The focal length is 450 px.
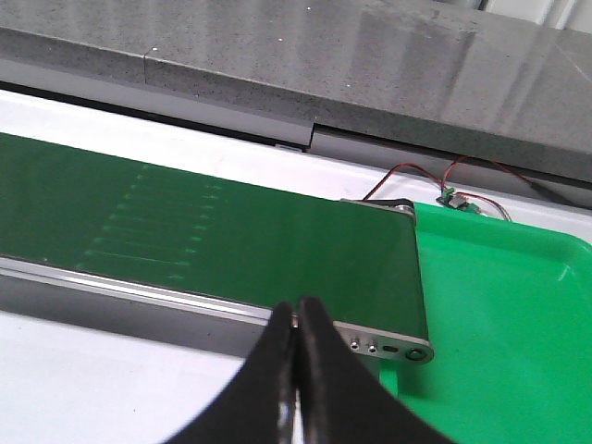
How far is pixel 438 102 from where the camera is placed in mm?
619

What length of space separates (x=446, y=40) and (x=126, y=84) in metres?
0.571

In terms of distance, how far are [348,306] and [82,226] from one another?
22.5 cm

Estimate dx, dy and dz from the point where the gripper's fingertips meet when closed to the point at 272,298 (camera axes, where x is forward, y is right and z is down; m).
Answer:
(0.237, -0.019, 0.036)

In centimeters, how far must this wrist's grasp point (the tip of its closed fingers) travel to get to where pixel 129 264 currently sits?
27.2

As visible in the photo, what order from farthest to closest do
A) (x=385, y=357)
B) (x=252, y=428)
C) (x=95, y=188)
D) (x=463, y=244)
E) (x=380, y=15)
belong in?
(x=380, y=15), (x=463, y=244), (x=95, y=188), (x=385, y=357), (x=252, y=428)

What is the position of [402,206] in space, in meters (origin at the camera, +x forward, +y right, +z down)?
(0.467, 0.112, -0.005)

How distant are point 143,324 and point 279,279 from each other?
0.386 ft

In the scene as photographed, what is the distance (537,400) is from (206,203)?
0.338 metres

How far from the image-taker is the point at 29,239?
35.6cm

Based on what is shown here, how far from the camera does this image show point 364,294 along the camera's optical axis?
0.371 meters

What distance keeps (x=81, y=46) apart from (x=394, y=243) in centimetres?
45.3

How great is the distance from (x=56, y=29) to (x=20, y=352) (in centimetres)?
42.8

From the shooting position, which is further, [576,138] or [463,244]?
[576,138]

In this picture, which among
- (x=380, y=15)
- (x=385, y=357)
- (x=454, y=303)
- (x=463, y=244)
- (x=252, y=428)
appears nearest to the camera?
(x=252, y=428)

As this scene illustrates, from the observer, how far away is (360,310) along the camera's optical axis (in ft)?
1.174

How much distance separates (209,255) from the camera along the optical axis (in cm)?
37.4

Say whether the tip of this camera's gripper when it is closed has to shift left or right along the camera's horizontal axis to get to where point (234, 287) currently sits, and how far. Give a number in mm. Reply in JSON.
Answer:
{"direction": "left", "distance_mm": 49}

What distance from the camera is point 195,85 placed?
1.923 ft

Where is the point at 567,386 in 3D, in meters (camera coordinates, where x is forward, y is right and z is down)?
(0.411, 0.246, 0.157)

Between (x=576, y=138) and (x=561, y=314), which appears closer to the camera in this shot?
(x=561, y=314)

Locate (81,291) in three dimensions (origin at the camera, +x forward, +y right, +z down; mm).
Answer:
(348, -160, 61)

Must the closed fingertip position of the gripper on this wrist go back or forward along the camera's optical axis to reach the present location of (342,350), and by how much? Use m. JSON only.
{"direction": "back", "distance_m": 0.030}

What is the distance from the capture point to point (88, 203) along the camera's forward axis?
39.6 cm

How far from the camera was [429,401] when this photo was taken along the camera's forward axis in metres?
0.380

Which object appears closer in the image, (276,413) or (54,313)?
(276,413)

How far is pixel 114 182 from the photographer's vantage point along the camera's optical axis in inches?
16.60
